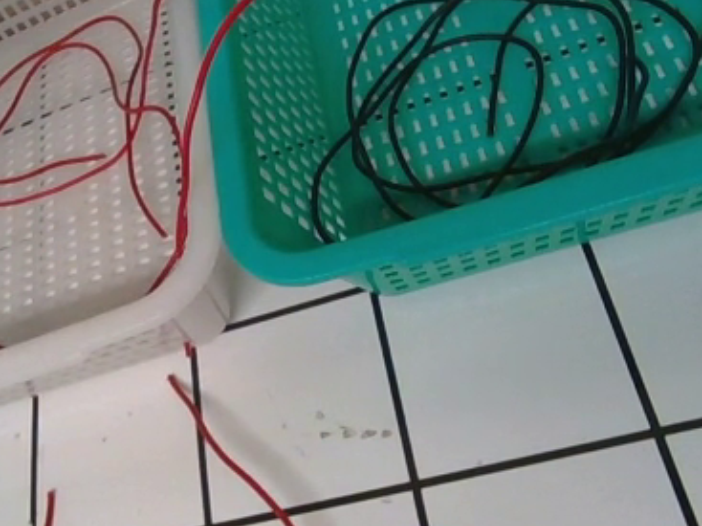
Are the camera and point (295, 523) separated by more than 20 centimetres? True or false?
True
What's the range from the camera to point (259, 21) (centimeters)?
37.8 centimetres, roughly.
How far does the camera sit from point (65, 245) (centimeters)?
44.5 centimetres.
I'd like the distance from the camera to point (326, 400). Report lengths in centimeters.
I'd estimate 35.8 centimetres.
